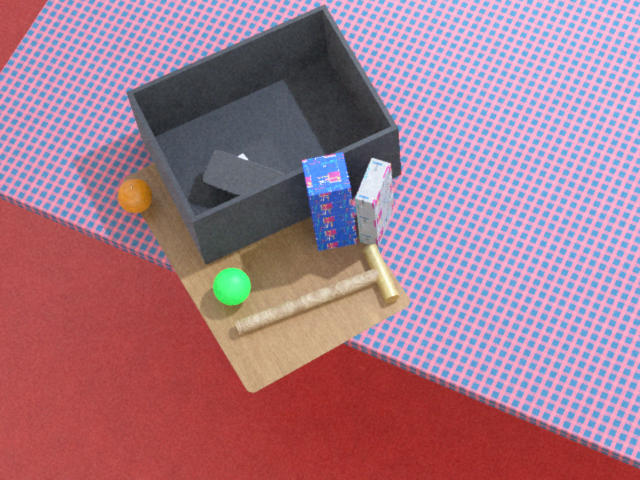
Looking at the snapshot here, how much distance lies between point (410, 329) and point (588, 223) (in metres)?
0.382

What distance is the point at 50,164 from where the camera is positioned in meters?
3.204

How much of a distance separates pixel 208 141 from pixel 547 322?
28.64 inches

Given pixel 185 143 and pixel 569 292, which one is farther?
pixel 185 143

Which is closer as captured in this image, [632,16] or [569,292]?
[569,292]

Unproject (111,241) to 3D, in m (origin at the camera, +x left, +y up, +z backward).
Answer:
(0.385, -0.003, -3.128)

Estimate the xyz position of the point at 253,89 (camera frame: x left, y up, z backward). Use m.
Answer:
(0.127, 0.287, -3.228)

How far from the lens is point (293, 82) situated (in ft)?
10.634

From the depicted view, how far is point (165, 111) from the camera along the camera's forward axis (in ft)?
10.349

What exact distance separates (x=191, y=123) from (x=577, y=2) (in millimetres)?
783

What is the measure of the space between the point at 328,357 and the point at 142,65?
0.892 m

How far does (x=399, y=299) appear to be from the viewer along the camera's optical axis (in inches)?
119.03

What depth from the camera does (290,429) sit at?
12.343 ft

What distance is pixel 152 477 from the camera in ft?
12.256

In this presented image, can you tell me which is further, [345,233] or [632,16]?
[632,16]

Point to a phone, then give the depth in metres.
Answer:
[236,174], 3.099 metres

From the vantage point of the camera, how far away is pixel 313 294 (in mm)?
3012

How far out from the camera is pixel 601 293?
3000 millimetres

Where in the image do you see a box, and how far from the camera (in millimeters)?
(330, 201), 2919 millimeters
